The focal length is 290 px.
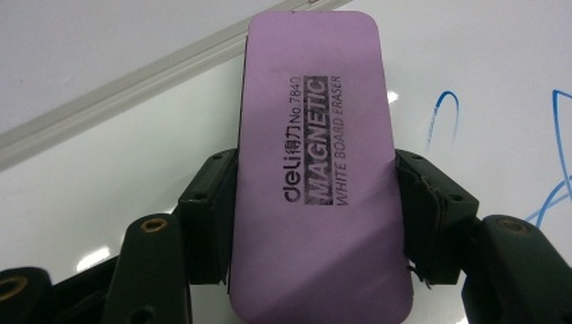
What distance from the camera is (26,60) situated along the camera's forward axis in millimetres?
160

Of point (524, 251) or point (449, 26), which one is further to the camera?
point (449, 26)

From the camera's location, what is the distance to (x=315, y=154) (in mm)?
86

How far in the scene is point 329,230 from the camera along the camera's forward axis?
0.08 m

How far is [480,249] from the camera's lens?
6.1 centimetres

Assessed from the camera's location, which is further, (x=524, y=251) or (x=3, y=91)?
(x=3, y=91)

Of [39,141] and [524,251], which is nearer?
[524,251]

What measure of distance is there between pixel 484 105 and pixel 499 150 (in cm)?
2.2

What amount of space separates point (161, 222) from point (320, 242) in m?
0.04

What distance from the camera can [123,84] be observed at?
0.14 metres

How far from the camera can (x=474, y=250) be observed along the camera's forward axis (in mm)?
63

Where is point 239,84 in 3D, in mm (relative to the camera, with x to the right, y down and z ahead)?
(-22, -37, 140)

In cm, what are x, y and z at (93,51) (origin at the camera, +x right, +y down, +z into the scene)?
(-10.6, -6.1, 16.0)

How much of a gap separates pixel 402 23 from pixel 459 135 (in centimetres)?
6.6

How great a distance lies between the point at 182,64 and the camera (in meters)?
0.14

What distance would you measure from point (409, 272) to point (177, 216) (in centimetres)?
6.1

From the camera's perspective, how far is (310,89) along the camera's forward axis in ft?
0.31
